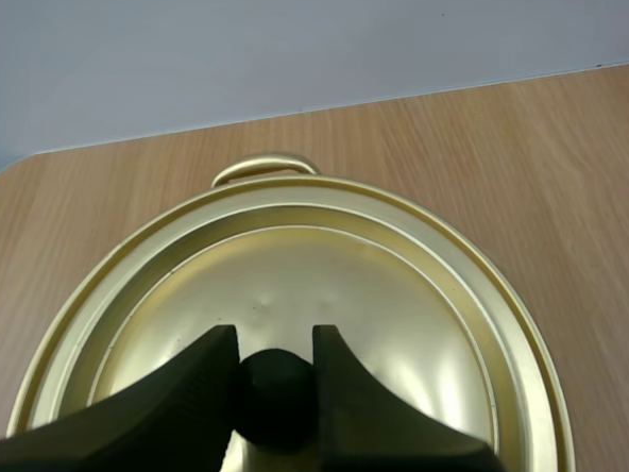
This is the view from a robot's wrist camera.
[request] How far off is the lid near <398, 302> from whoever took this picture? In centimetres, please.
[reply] 15 centimetres, roughly.
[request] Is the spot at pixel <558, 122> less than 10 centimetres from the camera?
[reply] Nope.
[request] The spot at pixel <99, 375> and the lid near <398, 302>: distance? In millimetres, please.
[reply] I'd say 111 millimetres.
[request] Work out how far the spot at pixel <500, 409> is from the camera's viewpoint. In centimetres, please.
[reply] Estimated at 13 centimetres.
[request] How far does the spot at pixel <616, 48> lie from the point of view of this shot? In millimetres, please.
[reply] The camera is 269 millimetres from the spot at pixel <616, 48>.
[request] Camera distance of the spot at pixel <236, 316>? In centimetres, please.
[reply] Maybe 16 centimetres.
